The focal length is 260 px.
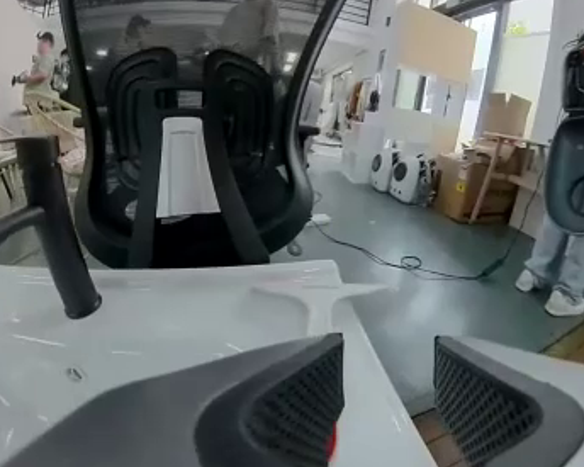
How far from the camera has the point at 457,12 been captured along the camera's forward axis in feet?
8.015

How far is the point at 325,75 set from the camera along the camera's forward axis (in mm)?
6058

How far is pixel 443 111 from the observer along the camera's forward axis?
2.497 metres

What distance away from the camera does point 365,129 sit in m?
2.385

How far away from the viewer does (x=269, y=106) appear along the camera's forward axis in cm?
47.9

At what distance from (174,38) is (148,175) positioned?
0.224m

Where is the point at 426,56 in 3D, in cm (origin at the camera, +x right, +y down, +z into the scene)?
(124.2, -183.0, 201.3)

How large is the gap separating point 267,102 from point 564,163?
93.0 centimetres

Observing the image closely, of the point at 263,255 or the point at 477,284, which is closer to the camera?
the point at 263,255

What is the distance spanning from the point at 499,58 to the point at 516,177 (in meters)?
1.862

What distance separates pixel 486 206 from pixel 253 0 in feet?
6.823

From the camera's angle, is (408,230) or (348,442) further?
(408,230)

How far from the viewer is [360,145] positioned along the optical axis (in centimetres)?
244.2

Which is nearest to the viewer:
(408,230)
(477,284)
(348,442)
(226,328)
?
(348,442)

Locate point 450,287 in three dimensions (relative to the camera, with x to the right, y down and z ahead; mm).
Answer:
(712, 269, 1020)

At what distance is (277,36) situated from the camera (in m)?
0.393

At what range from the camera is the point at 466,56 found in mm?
2006

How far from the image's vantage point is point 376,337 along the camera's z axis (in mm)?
820

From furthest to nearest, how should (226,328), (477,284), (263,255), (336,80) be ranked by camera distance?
(336,80)
(477,284)
(263,255)
(226,328)

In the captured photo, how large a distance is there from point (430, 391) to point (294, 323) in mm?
617

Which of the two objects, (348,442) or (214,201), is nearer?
(348,442)

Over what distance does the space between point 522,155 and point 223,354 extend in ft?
7.667

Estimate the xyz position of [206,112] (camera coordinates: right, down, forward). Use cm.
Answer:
(-14.3, -18.4, 39.8)
